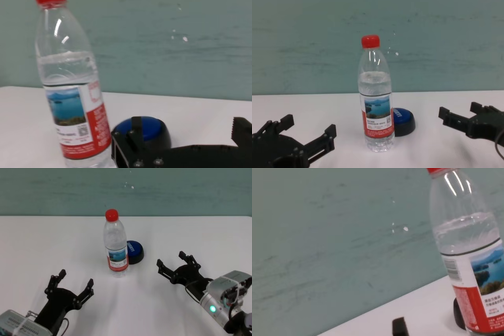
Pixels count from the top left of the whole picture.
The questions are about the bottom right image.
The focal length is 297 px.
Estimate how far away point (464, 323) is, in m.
0.399
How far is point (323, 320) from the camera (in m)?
0.560
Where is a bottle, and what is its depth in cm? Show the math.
Position in the image: (470, 246)
Edges: (438, 249), (499, 234)
Span in pixels = sqrt((499 - 438)**2 + (249 - 234)**2) = 63 px
Actual span ~ 6.1 cm
Depth = focal length * actual span / span in pixels = 297 * 6.1 / 63 = 28.8 cm
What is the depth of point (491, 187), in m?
0.639
